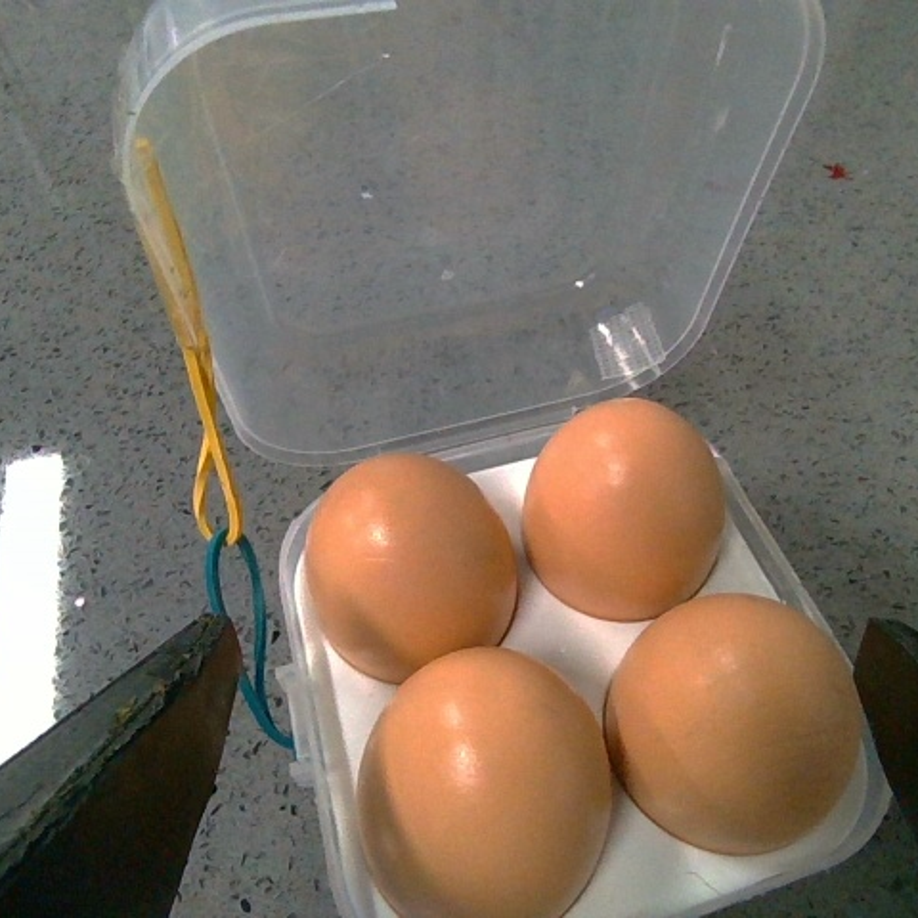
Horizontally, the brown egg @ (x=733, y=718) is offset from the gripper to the right.
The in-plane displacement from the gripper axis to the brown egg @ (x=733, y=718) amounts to 3 centimeters right and 2 centimeters down.
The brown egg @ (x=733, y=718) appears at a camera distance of 12 centimeters.
